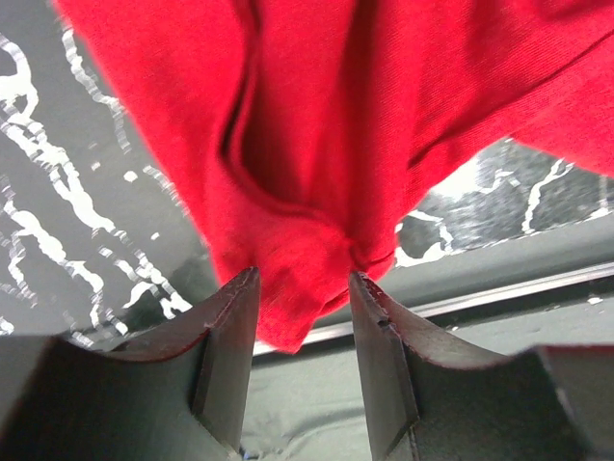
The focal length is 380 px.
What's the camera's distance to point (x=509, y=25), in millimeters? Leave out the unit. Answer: 110
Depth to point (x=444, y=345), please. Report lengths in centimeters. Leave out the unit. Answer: 7.7
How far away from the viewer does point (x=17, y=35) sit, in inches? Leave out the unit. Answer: 5.4
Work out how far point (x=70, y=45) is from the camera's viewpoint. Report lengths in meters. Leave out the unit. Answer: 0.137
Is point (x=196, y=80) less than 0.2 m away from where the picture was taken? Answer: Yes.
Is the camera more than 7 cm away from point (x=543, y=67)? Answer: Yes.
